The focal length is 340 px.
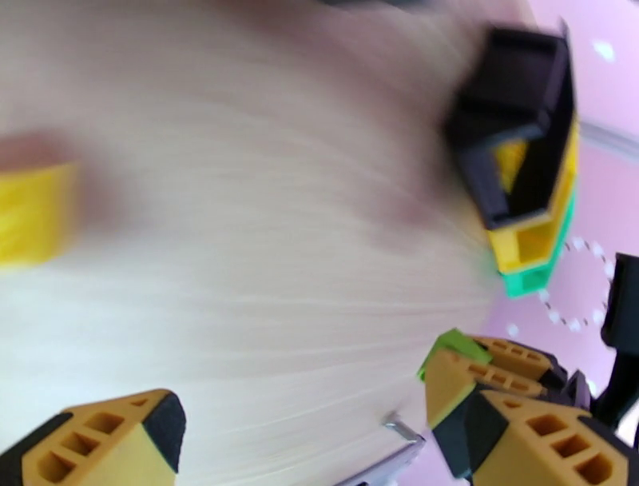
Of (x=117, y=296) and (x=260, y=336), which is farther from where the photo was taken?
(x=260, y=336)

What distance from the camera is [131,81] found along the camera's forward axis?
0.096 m

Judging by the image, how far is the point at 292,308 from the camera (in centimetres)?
19.6

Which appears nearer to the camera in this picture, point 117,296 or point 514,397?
point 514,397

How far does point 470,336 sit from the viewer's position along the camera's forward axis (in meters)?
0.178

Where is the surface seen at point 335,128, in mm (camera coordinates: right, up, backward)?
(7, 63, -166)

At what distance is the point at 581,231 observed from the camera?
481 mm

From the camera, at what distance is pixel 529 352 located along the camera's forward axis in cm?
16.1

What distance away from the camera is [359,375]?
28.3 centimetres

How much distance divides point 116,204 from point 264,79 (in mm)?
81

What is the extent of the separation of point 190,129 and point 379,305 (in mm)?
190

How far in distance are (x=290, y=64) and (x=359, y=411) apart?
31.4 centimetres

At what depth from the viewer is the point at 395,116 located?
19.2 cm

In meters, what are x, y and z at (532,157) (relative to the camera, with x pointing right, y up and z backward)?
(0.208, 0.091, -0.271)

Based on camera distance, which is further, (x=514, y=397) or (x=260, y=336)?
(x=260, y=336)

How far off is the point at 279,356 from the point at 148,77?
0.173 meters

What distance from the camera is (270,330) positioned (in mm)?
191

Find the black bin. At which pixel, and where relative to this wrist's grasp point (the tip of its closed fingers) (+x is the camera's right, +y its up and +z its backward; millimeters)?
(519, 64), offset (156, 197, -107)
